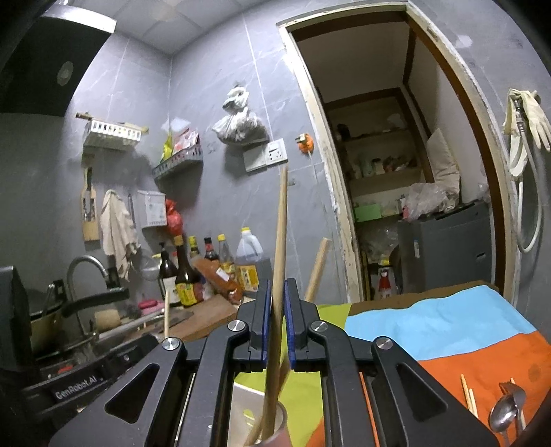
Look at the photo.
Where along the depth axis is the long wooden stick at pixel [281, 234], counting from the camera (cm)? 15.4 cm
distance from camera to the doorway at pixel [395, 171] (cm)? 166.0 cm
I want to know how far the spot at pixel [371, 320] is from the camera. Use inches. 13.7 in
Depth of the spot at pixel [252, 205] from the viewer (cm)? 80.4 cm
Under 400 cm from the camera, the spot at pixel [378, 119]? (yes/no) yes
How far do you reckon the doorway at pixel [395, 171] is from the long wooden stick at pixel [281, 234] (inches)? 76.8 in
